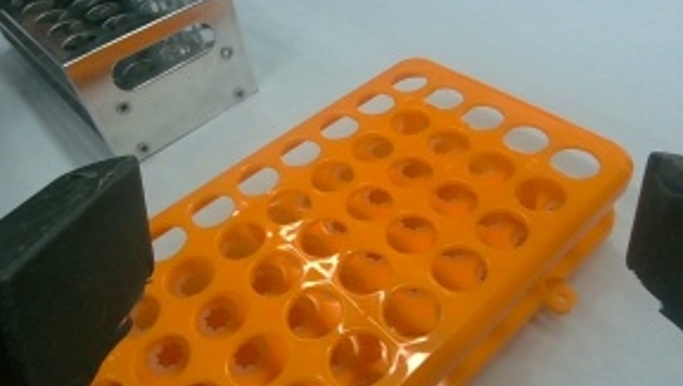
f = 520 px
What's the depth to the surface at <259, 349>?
about 16.8 cm

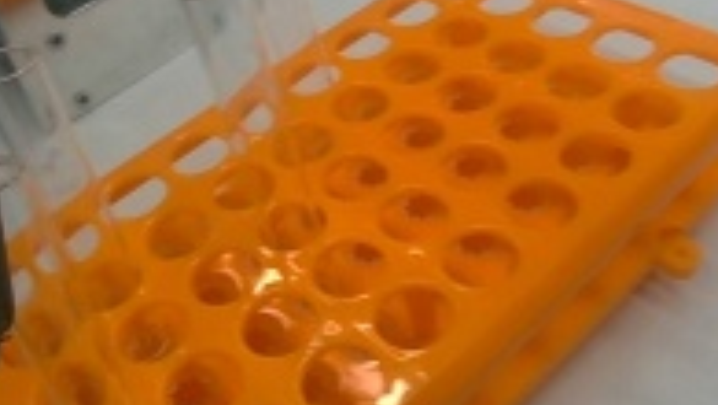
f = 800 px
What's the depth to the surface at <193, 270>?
about 20.4 cm

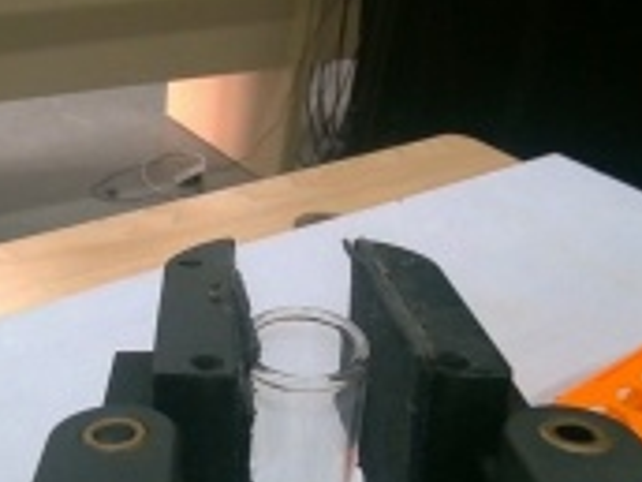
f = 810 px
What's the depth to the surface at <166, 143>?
about 232.2 cm

